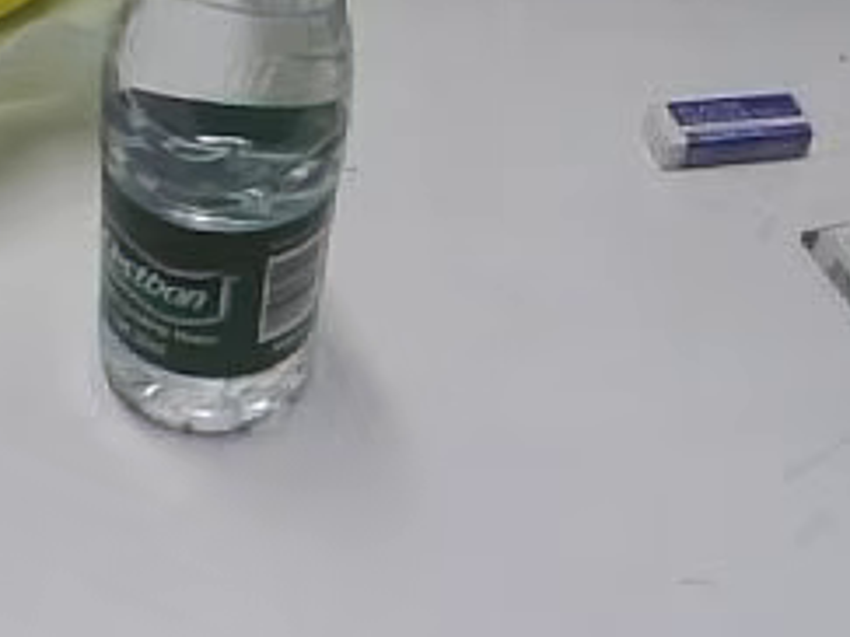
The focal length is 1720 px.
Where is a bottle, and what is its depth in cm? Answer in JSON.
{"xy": [229, 64], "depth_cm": 36.7}
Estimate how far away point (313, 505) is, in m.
0.441
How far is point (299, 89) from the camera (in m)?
0.373
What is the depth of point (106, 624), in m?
0.413
